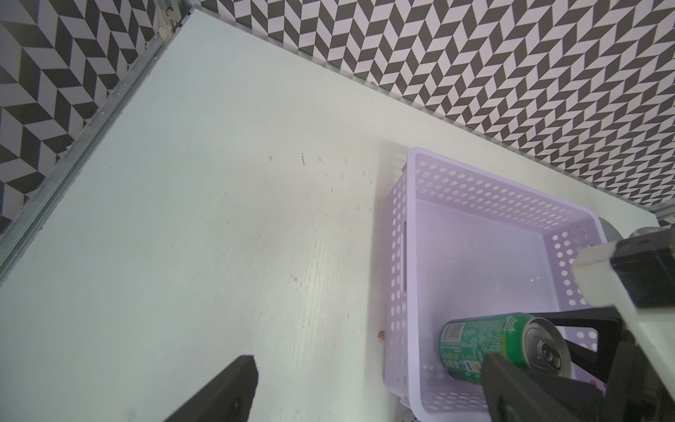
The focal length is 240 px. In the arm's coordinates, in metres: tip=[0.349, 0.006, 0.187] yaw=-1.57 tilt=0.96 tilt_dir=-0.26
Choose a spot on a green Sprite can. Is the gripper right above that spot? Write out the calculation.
Green Sprite can: at (528, 340)
Spot straight below the gripper: (297, 350)
Offset right in the image ≈ 0.177 m
Offset up in the image ≈ 0.008 m
Image right, in the arm's axes = (cos(yaw), sin(yaw)) = (cos(-1.57), sin(-1.57)) = (0.001, -1.000)
Image up, in the arm's axes = (-sin(yaw), cos(yaw)) = (1.000, 0.001)
Move = offset right × image right + offset up × image up = 0.177 × (0.001, -1.000) + 0.008 × (1.000, 0.001) = (0.008, -0.177) m
Target = tip + move = (0.349, 0.006) + (0.008, -0.177) = (0.357, -0.171) m
Length of the move = √(0.008² + (-0.177)²) = 0.177 m
Lined up (within 0.02 m)? 0.177 ≥ 0.02, so no
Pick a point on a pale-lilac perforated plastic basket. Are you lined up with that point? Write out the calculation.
Pale-lilac perforated plastic basket: at (486, 239)
Spot straight below the gripper: (297, 350)
Offset right in the image ≈ 0.282 m
Offset up in the image ≈ 0.149 m
Image right, in the arm's axes = (cos(yaw), sin(yaw)) = (cos(-1.57), sin(-1.57)) = (0.001, -1.000)
Image up, in the arm's axes = (-sin(yaw), cos(yaw)) = (1.000, 0.001)
Move = offset right × image right + offset up × image up = 0.282 × (0.001, -1.000) + 0.149 × (1.000, 0.001) = (0.149, -0.282) m
Target = tip + move = (0.349, 0.006) + (0.149, -0.282) = (0.498, -0.276) m
Length of the move = √(0.149² + (-0.282)²) = 0.319 m
Lined up (within 0.02 m)? 0.319 ≥ 0.02, so no
